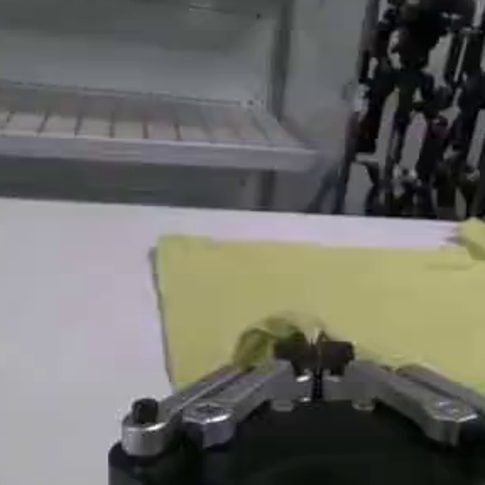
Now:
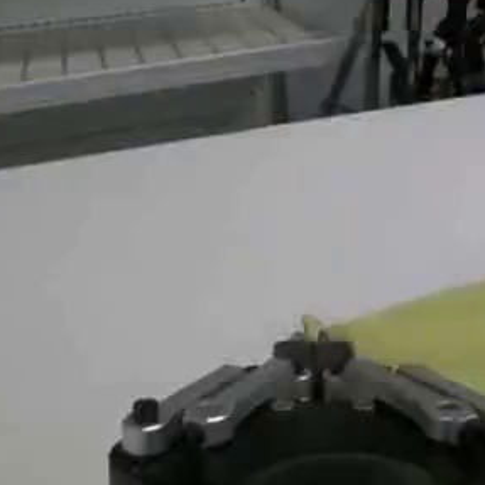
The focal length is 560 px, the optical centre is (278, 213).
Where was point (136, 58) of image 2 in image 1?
[141, 133]
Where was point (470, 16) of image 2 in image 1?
[447, 155]
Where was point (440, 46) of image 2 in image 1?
[413, 177]
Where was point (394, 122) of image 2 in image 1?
[323, 225]
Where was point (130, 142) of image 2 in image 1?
[123, 205]
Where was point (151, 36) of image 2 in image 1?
[160, 117]
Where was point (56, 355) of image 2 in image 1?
out of view
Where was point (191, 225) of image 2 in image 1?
[129, 267]
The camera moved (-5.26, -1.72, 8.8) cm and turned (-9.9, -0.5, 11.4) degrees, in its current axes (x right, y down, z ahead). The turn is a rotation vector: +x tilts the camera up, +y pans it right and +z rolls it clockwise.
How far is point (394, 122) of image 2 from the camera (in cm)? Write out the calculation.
In image 1: (323, 225)
Lens distortion: small
Without the rotation = (323, 225) rotated by (9.9, 0.5, -11.4) degrees = (320, 118)
Disparity in x = 320 - 394 = -74 px
Pixels from centre = 320 - 278 = 42 px
Depth = (focal length · move right - pixels from centre · move ahead) / disparity = (560 · (-5.26) - 42 · 8.8) / (-74) = (-2945.6 - 369.6) / (-74) = -3315.2 / (-74) = 44.8 cm
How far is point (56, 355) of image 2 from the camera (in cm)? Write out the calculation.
In image 1: out of view, so can't triangulate
Depth by eye ≈ 23.8 cm
